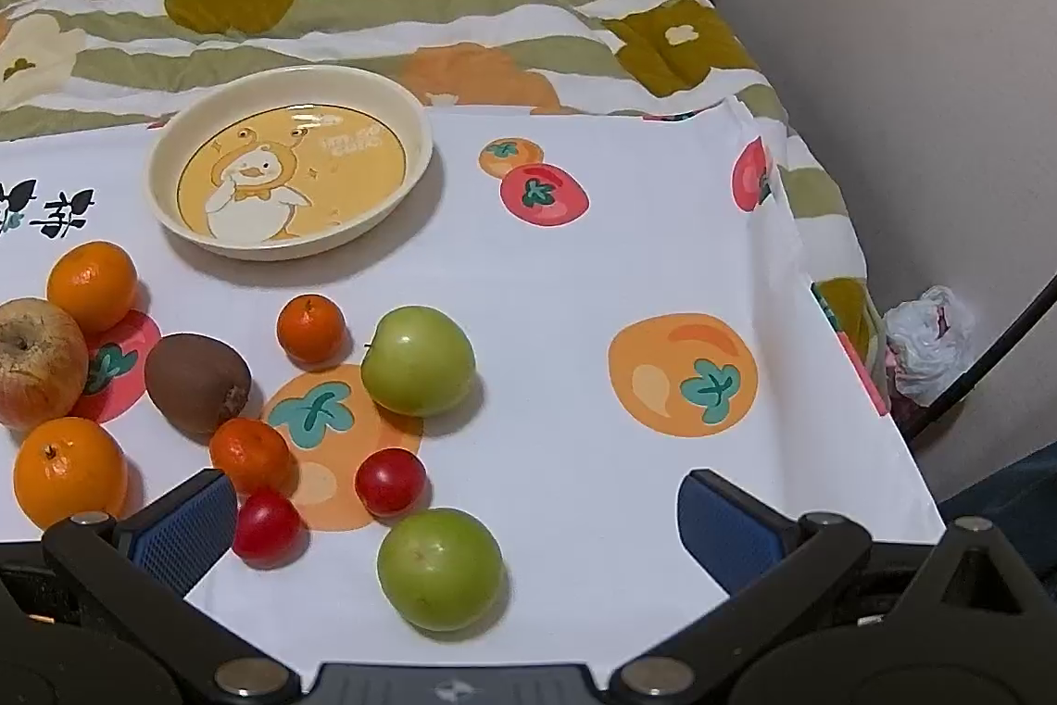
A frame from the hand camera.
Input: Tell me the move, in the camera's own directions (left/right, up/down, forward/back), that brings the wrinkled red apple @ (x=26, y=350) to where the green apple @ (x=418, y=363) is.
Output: 20.7 cm to the right, 0.4 cm down and 1.5 cm forward.
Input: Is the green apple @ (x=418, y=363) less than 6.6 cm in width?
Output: Yep.
